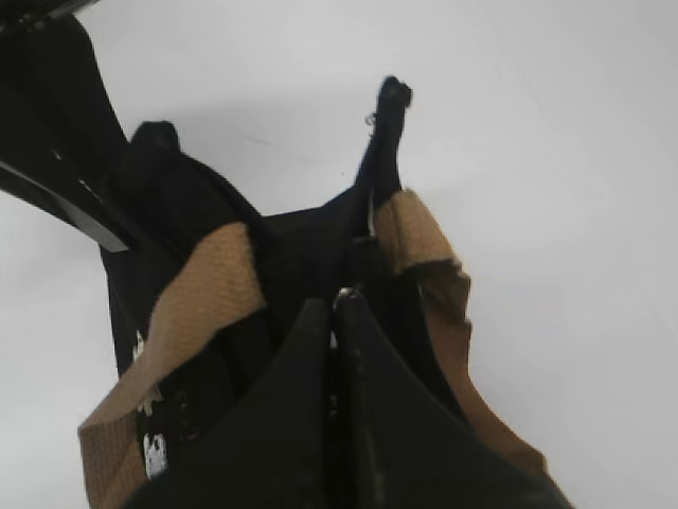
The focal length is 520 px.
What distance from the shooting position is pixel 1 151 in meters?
0.161

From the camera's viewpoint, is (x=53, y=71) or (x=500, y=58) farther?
(x=500, y=58)

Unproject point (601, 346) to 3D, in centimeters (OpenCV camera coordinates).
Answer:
(17.6, 7.5, 35.5)

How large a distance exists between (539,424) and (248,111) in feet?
0.917

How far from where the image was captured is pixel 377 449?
0.066 meters

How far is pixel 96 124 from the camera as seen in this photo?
0.581 ft

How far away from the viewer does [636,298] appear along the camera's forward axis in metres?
0.373

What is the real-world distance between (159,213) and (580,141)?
35.4 centimetres

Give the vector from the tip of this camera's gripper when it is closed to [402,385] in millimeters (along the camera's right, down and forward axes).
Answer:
(11, -1, -38)

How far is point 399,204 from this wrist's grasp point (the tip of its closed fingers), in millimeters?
57

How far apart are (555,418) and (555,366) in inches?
1.29

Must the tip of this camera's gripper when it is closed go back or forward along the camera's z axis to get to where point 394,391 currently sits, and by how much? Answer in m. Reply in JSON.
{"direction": "back", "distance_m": 0.040}

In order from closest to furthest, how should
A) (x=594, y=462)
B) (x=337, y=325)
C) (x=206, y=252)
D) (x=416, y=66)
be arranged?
(x=337, y=325)
(x=206, y=252)
(x=594, y=462)
(x=416, y=66)

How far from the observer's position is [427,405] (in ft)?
0.255

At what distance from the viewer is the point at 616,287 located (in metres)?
0.373

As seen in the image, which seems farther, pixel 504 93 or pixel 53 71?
pixel 504 93

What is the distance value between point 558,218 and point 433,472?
358mm

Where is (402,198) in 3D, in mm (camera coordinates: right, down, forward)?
(19, -11, 162)

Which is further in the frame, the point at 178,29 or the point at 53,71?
the point at 178,29

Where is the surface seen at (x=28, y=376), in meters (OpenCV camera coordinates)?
(-0.169, 0.076, 0.282)

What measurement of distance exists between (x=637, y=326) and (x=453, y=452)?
358 millimetres

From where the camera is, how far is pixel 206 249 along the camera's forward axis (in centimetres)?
14.4

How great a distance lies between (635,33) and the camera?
0.464 meters

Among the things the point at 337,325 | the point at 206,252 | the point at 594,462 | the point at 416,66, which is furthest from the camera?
the point at 416,66

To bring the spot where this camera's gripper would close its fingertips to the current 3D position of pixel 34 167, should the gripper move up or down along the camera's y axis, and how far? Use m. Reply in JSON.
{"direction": "up", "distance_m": 0.047}

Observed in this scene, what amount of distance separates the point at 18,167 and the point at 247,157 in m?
0.193

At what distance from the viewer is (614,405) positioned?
343mm
